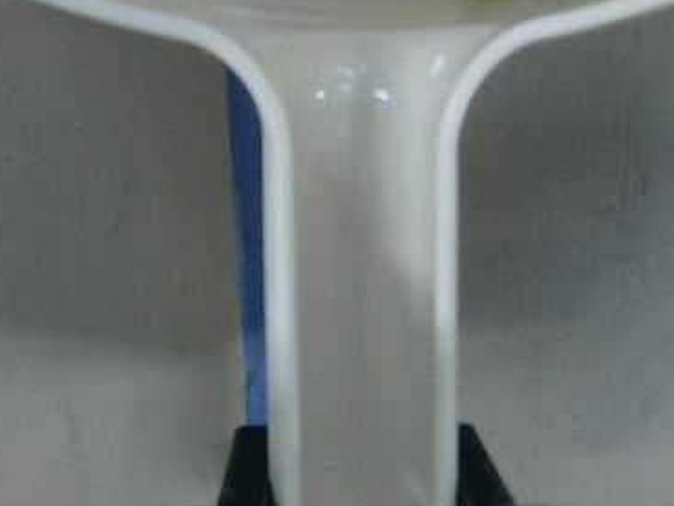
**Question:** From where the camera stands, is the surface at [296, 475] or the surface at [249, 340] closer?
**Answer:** Measured from the camera, the closer of the surface at [296, 475] and the surface at [249, 340] is the surface at [296, 475].

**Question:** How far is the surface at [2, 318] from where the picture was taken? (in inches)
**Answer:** The range from the camera to the surface at [2, 318] is 8.0 in.

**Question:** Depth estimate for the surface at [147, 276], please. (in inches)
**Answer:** In this image, the depth of the surface at [147, 276] is roughly 8.1 in.

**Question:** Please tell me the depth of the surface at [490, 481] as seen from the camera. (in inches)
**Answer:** The image puts the surface at [490, 481] at a depth of 5.2 in.

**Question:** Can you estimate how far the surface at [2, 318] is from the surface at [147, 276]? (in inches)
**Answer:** Taking depth into account, the surface at [147, 276] and the surface at [2, 318] are 1.5 in apart.

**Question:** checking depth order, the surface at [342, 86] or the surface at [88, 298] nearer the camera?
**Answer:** Weighing the surface at [342, 86] against the surface at [88, 298] for camera distance, the nearer is the surface at [342, 86].

